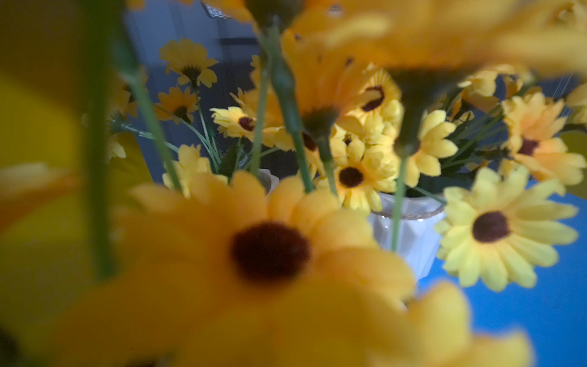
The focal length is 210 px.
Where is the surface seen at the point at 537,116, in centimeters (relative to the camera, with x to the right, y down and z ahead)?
(9.5, -2.4, 8.0)

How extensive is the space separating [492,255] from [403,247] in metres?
0.08

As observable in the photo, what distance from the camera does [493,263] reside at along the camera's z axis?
69 mm

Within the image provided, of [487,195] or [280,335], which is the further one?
[487,195]

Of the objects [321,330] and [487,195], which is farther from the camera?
[487,195]

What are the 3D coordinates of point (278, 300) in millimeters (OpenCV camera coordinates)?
(-3, 25, 46)

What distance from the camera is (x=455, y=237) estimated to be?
6.8 cm

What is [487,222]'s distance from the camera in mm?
70

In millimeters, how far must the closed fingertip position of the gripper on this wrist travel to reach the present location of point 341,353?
61

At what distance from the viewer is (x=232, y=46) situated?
0.977ft

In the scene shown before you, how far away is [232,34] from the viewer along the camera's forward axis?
11.48 inches

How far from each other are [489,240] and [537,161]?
0.110ft

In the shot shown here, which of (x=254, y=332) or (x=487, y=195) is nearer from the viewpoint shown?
(x=254, y=332)

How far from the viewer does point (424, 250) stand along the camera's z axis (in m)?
0.15

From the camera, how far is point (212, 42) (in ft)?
0.95

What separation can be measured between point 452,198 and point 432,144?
0.123 ft

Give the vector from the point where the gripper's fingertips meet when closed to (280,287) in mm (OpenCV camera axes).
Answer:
(-3, -27, -47)

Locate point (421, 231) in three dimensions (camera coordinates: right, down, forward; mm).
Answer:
(89, 32, 143)

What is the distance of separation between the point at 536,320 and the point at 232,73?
1.305ft

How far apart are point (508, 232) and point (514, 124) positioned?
0.127 feet

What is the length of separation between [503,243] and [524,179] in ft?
0.07

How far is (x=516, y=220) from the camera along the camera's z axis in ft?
0.23

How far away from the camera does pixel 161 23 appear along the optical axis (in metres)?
0.27
